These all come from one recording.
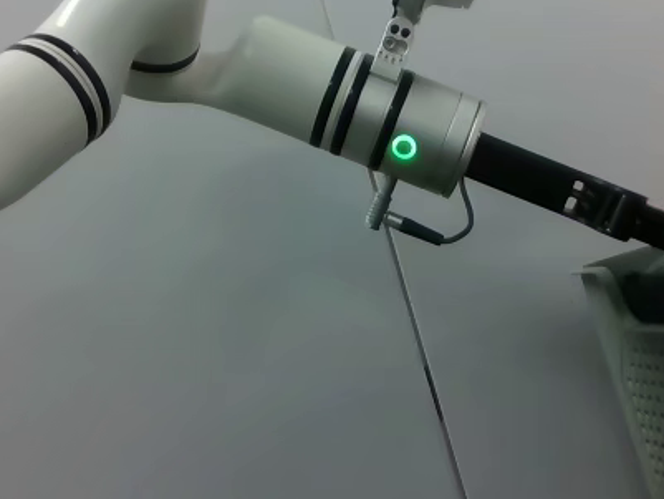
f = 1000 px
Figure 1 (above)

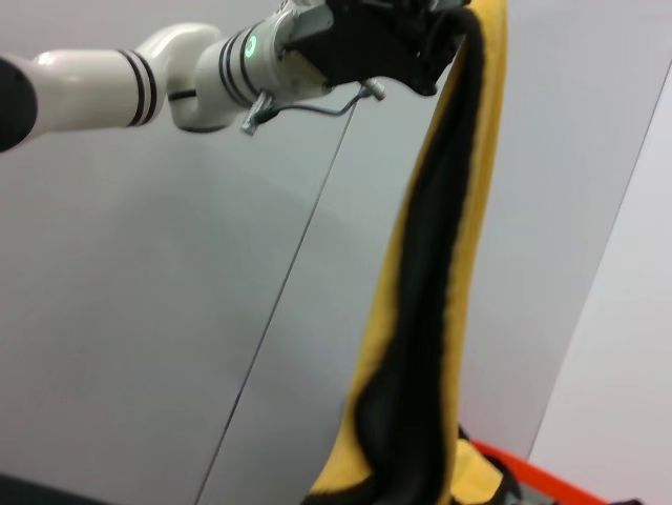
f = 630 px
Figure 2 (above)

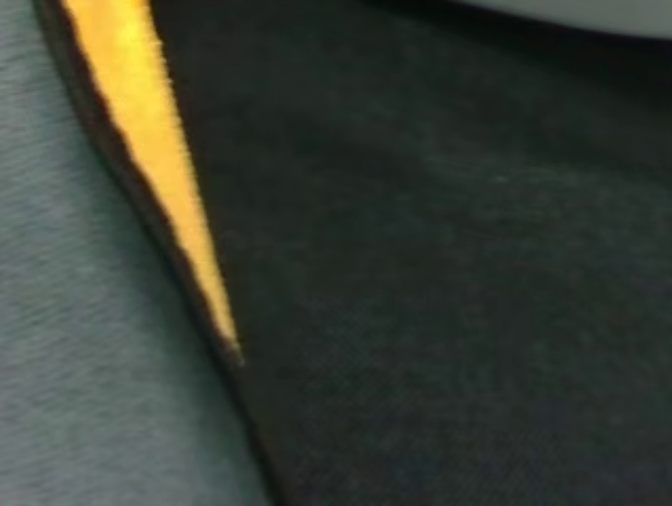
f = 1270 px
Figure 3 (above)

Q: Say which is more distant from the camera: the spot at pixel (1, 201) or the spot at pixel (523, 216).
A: The spot at pixel (523, 216)
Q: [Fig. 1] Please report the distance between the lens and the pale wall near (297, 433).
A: Approx. 67.5 centimeters
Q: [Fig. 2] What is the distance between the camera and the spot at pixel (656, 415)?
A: Approx. 71.7 centimeters
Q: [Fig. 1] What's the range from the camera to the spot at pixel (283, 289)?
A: Approx. 67.6 centimeters
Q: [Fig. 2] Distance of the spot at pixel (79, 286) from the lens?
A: Approx. 61.8 centimeters
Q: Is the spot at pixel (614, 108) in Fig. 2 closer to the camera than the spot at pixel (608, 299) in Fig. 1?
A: No
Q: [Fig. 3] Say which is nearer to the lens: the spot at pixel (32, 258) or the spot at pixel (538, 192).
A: The spot at pixel (32, 258)
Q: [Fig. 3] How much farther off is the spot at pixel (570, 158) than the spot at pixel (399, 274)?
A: Approx. 5.7 centimeters
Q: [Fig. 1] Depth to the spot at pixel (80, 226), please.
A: Approx. 65.6 centimeters
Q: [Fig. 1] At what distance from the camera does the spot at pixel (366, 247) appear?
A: Approx. 68.7 centimeters
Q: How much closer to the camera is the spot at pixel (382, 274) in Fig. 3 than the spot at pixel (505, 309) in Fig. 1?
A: 41.0 centimeters
